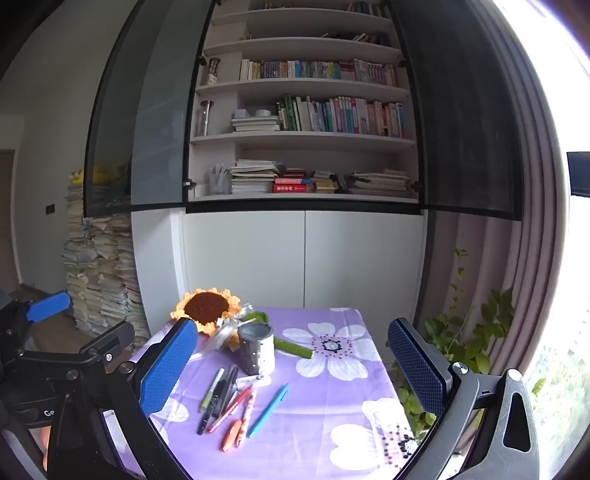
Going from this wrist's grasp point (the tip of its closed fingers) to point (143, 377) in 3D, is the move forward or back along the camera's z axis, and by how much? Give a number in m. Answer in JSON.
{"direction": "back", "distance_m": 0.067}

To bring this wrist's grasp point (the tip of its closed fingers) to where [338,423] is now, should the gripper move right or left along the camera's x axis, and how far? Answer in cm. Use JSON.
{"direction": "right", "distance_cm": 7.3}

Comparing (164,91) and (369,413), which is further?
(164,91)

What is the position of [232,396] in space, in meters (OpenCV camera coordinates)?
(-0.111, 0.262, 0.345)

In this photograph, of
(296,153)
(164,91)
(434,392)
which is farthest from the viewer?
(296,153)

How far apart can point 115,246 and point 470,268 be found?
5.281 ft

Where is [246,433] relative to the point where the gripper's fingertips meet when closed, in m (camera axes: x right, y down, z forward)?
(-0.074, 0.248, 0.140)

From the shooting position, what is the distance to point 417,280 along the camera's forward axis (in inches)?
36.18

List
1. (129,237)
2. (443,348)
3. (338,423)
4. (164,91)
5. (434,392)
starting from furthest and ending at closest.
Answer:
(129,237)
(164,91)
(443,348)
(338,423)
(434,392)

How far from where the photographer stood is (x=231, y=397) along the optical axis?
0.35 m

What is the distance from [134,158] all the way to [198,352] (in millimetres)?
651

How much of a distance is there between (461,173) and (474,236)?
223mm

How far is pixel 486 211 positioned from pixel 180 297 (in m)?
1.19

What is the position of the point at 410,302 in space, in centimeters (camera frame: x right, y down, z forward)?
(54.7, 23.4, 94.4)

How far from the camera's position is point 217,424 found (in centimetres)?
27.2

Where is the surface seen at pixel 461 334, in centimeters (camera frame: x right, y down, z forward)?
(58.8, 28.5, 59.8)

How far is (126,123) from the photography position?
24.66 inches

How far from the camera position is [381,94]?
0.83 meters

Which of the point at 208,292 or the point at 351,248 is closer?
the point at 208,292

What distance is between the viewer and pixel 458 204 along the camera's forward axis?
63.3 cm

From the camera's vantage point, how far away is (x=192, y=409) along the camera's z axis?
30.2 centimetres

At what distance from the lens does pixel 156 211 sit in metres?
0.81

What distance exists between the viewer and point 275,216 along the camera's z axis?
874mm

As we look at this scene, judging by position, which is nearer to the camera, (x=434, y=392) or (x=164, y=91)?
(x=434, y=392)

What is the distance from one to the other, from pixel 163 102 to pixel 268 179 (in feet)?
1.90

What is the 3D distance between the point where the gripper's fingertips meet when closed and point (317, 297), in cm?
83.3

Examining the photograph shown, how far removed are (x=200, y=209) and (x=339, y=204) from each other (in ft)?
1.89
